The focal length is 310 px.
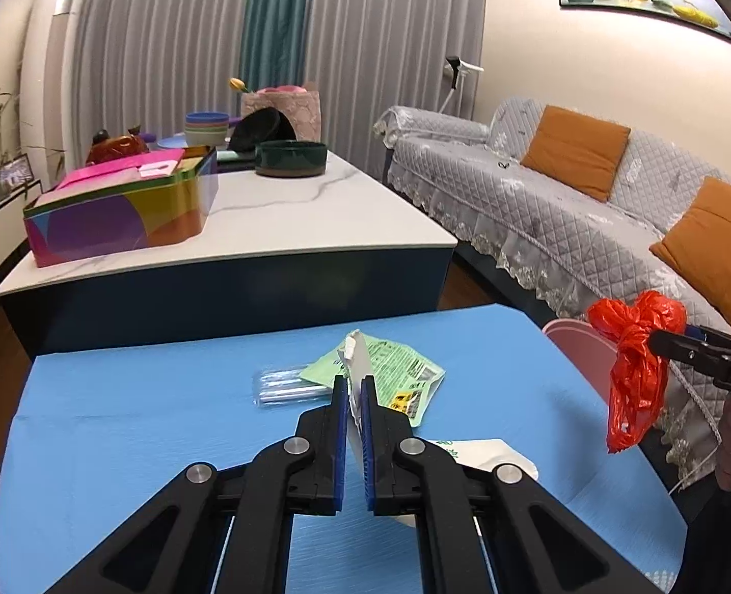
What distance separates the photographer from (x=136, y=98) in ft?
4.123

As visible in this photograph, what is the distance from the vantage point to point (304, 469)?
6.7 cm

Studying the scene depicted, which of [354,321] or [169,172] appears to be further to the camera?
[354,321]

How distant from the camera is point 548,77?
1.283m

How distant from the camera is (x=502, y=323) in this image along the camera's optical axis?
1.338ft

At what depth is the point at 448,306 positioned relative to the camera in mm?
977

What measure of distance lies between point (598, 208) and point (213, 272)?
1.177m

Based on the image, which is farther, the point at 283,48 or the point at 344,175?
the point at 283,48

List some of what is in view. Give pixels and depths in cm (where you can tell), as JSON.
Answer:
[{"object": "blue table", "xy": [151, 411], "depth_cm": 22.2}, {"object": "clear plastic wrapper", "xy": [283, 384]}, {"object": "colourful box", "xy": [120, 213], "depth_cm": 23.7}, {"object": "green printed packet", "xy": [396, 376], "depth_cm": 28.9}, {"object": "white paper pouch", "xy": [361, 363], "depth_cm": 13.2}, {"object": "white marble table", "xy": [303, 218], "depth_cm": 36.2}]

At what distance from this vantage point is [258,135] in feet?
1.917

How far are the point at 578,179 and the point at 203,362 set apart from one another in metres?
1.474

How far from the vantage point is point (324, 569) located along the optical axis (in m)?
0.148

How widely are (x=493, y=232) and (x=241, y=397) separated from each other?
93.5 centimetres

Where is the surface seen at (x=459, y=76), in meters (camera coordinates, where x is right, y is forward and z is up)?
(0.662, 1.721, 1.535)

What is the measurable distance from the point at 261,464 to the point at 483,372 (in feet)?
1.009

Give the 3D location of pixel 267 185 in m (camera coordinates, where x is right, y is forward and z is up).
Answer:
(-0.160, 0.477, 0.184)

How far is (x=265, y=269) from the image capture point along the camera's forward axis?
29.4 cm
